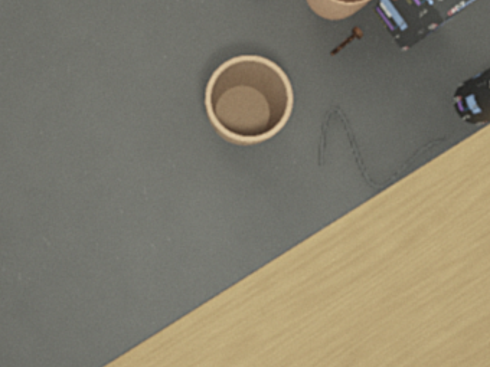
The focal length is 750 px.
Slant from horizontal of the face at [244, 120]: 0°
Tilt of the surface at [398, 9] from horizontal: 90°
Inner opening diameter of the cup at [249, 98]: 0.077 metres
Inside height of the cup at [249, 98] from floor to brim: 0.094 metres
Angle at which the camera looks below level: 85°
